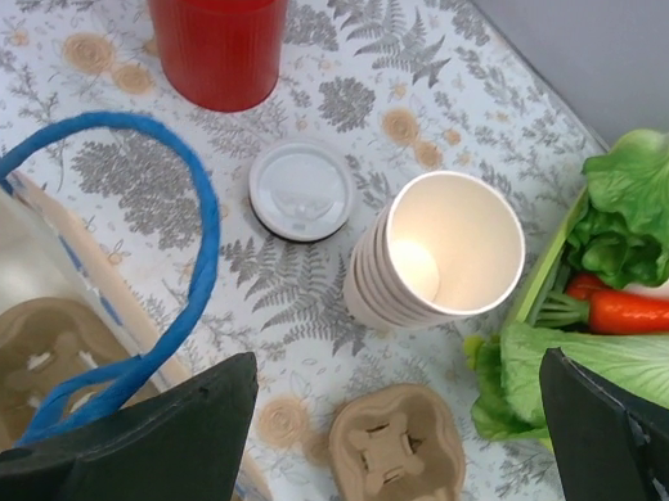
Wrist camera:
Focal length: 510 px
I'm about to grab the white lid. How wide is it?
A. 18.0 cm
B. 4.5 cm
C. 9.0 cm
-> C
